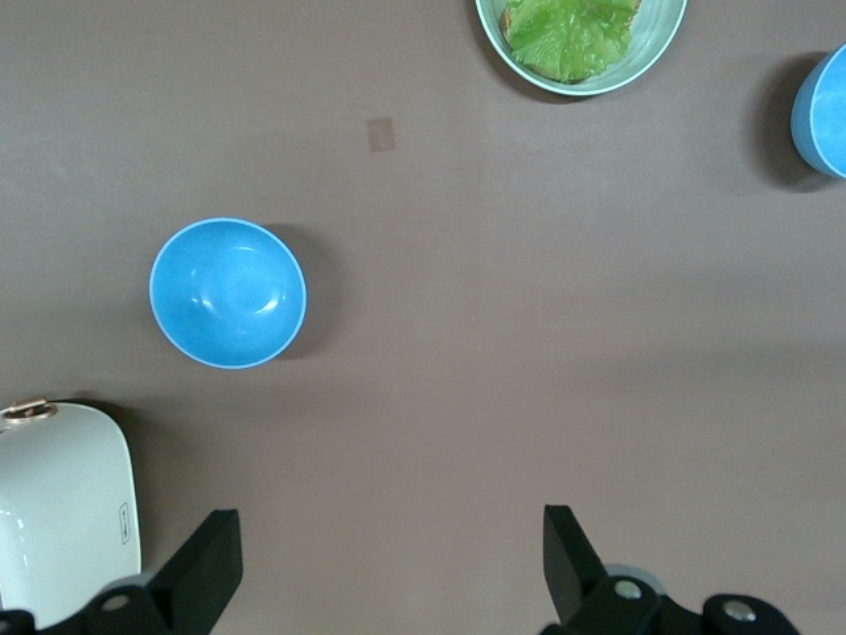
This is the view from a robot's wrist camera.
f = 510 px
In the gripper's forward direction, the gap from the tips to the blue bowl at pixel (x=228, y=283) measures 33.4cm.
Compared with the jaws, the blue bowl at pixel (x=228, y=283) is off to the left.
